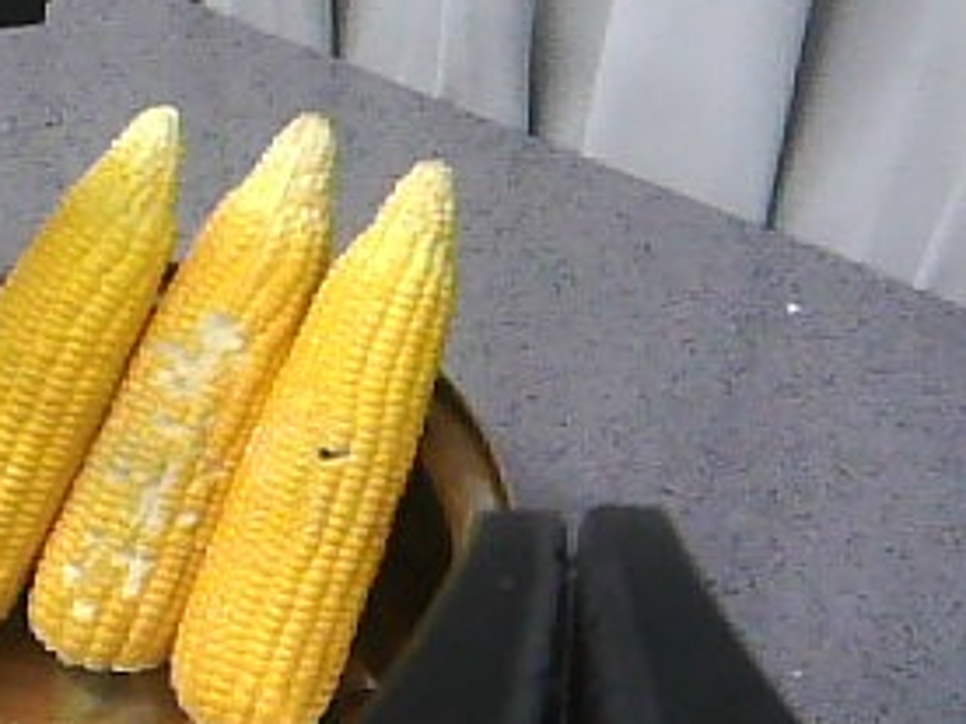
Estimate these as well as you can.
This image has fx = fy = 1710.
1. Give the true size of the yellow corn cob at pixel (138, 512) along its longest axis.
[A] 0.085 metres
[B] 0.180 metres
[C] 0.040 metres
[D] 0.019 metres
[B]
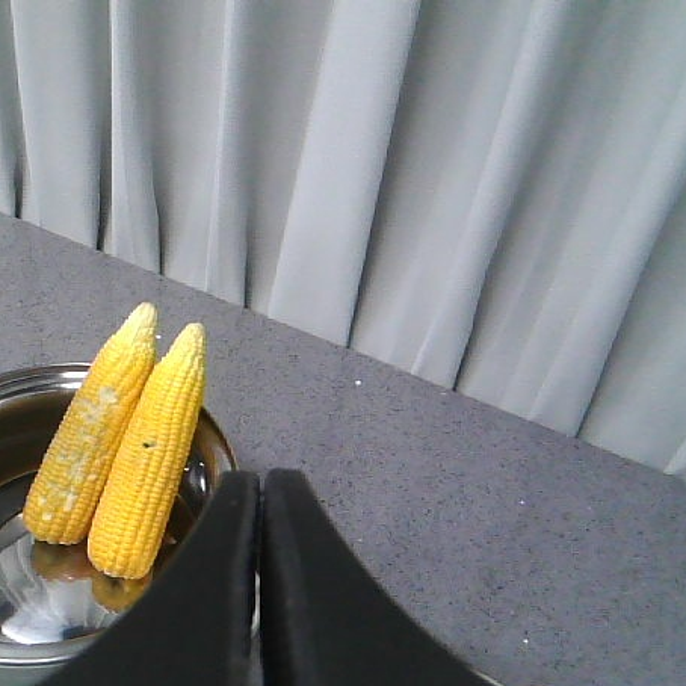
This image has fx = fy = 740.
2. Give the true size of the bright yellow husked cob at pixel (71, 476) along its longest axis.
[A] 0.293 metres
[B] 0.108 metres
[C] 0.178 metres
[C]
